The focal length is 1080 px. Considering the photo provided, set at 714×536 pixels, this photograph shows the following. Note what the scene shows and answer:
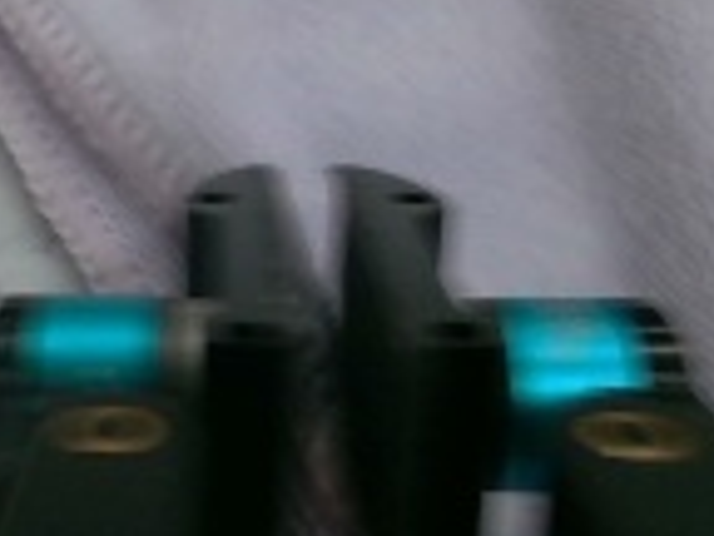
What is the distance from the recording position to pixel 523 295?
0.111m

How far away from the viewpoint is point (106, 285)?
0.315 ft

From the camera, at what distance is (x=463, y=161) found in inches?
4.79

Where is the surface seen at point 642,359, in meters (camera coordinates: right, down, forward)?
(0.020, 0.007, 0.082)

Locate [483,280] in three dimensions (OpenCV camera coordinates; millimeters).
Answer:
(12, 1, 110)

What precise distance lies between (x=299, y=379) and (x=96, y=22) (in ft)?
0.187

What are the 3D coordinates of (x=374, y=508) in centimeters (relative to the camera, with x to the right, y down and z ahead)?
(0.1, 1.9, 8.6)

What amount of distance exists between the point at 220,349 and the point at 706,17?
0.306ft

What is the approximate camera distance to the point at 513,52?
0.137m

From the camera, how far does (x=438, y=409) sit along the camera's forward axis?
0.262 feet

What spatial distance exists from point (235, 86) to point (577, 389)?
54 mm

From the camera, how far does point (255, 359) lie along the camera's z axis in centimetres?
7.8

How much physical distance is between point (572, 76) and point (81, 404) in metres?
0.087

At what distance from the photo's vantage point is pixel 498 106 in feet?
0.426

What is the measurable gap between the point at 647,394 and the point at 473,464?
0.013 meters

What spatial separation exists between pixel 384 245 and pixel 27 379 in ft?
0.103

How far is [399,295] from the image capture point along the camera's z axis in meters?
0.084

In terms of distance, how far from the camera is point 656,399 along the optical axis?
0.079m
